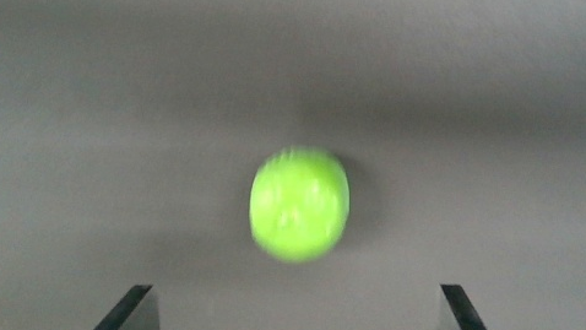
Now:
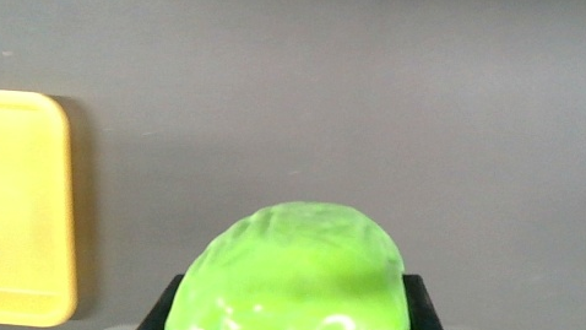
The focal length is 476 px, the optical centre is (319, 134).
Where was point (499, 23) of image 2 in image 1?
[453, 198]
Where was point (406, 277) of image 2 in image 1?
on the gripper
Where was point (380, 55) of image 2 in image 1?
hidden
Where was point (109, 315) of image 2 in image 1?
out of view
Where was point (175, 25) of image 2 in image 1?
[33, 196]
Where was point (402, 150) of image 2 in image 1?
out of view
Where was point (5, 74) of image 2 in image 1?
out of view
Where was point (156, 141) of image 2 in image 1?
out of view
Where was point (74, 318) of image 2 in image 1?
out of view
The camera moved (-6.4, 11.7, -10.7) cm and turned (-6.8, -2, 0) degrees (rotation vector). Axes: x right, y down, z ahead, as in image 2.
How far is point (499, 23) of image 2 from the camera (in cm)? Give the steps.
Same point in image 1: (453, 198)
Lens distortion: small
Corrected for the turn = (453, 198) rotated by (6.8, 2, 0) degrees = (470, 141)
Shift in y = 141 - 23 = 118 px
Pixels from centre = 141 - 134 = 7 px
Depth = (focal length * move down - pixels from centre * move ahead) / shift = (476 * 11.7 - 7 * (-10.7)) / 118 = (5569.2 - (-74.9)) / 118 = 5644.1 / 118 = 47.8 cm
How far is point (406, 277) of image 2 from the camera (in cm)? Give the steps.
Same point in image 1: it moves with the camera, so can't triangulate
Estimated depth ≈ 15.2 cm
